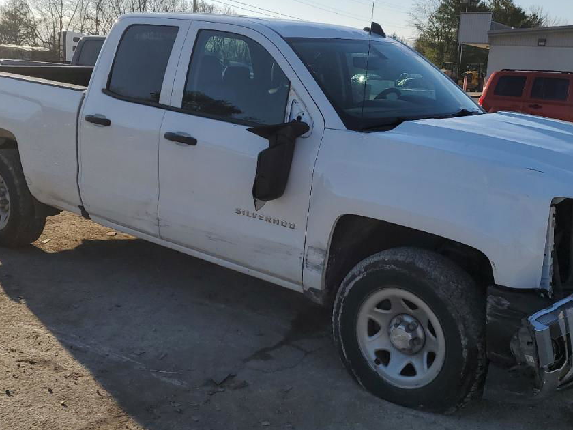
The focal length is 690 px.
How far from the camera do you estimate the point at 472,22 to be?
4803 centimetres

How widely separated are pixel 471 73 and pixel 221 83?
4273 centimetres

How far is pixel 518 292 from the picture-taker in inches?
126

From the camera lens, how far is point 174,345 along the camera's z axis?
4475mm

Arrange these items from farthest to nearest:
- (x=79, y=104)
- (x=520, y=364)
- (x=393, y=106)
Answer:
1. (x=79, y=104)
2. (x=393, y=106)
3. (x=520, y=364)

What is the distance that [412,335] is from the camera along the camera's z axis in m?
3.62

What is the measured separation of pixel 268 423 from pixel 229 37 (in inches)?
96.5

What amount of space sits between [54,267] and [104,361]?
1.97 metres

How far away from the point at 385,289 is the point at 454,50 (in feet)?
207

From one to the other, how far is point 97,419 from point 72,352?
2.79ft

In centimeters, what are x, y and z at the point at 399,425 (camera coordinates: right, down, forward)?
(58, 108, 354)

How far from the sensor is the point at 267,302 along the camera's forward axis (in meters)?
5.30

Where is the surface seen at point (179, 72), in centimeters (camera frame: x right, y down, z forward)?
(-72, -97, 470)

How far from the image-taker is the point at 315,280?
4032 mm

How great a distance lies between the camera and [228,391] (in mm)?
3897

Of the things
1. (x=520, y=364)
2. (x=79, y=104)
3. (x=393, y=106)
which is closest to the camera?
(x=520, y=364)

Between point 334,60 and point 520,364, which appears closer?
point 520,364

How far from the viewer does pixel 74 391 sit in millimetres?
3825

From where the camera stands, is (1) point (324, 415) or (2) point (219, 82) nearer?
(1) point (324, 415)

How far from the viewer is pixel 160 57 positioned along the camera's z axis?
486 cm

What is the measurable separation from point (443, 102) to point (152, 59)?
2.06 meters

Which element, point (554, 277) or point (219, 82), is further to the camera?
point (219, 82)

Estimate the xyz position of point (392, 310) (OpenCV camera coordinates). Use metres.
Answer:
(0.57, 0.52, 3.72)
